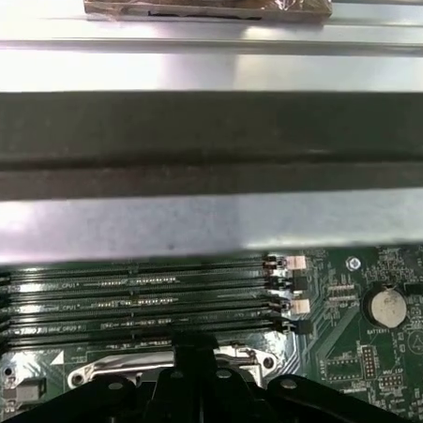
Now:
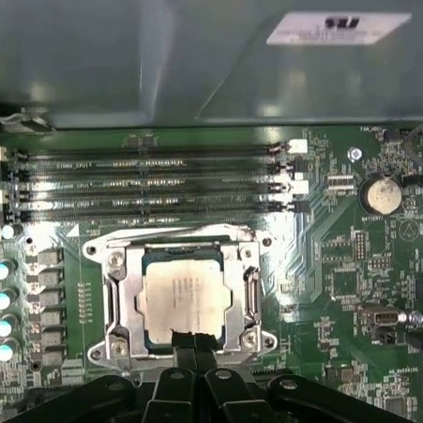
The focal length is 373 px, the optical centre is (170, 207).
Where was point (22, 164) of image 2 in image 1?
[4, 287]
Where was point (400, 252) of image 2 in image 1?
[412, 367]
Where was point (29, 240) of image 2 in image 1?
[8, 371]
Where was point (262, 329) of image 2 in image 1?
out of view
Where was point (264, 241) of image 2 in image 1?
[266, 362]
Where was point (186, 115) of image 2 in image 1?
hidden
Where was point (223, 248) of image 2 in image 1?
hidden
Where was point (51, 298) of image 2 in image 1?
out of view
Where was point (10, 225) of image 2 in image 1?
out of view
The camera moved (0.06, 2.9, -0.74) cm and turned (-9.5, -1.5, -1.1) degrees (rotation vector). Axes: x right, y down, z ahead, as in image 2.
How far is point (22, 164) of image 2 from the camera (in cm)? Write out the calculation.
In image 1: (4, 287)
Lens distortion: small
Corrected for the turn = (4, 287) rotated by (9.5, 1.5, 1.1) degrees = (18, 220)
Shift in y = 220 - 164 = 56 px
Pixels from centre = 220 - 207 = 13 px
Depth = (focal length * move down - pixels from centre * move ahead) / shift = (373 * 2.9 - 13 * (-0.74)) / 56 = (1081.7 - (-9.62)) / 56 = 1091.32 / 56 = 19.5 cm
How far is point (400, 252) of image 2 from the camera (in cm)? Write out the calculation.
In image 1: (412, 367)
Lens distortion: too large to triangulate
Depth ≈ 21.4 cm
